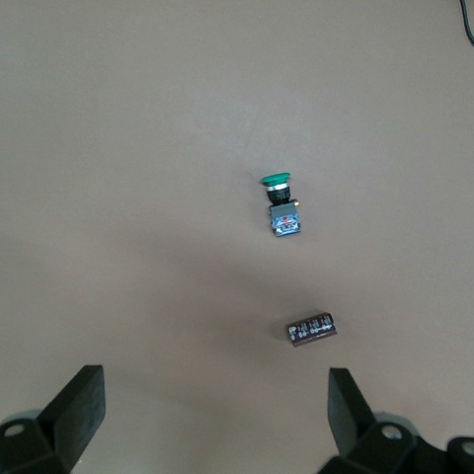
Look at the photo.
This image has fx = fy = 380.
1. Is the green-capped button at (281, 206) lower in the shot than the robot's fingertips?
no
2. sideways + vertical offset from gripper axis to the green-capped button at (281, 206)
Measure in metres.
right: 0.061 metres / up: 0.062 metres
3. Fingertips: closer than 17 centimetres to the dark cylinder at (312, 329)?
no
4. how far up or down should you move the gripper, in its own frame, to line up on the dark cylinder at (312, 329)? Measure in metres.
down: 0.101 metres
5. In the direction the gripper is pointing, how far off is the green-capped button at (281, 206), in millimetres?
about 333 millimetres
